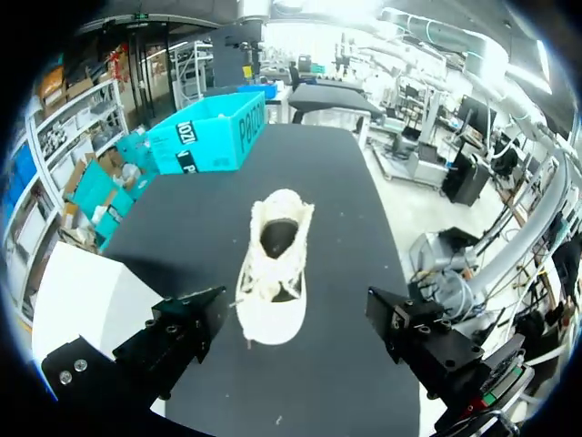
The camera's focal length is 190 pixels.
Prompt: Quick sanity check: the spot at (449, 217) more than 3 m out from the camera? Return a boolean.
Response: false

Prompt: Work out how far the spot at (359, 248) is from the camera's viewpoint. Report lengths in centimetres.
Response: Approximately 34.8 cm.

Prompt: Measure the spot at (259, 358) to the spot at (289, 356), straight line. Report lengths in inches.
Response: That's roughly 1.6 in.

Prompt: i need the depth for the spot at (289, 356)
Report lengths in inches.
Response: It's roughly 8.5 in from the lens.

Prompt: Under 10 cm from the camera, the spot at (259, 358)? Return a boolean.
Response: false

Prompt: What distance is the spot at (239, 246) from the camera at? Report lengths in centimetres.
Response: About 33.5 cm from the camera.

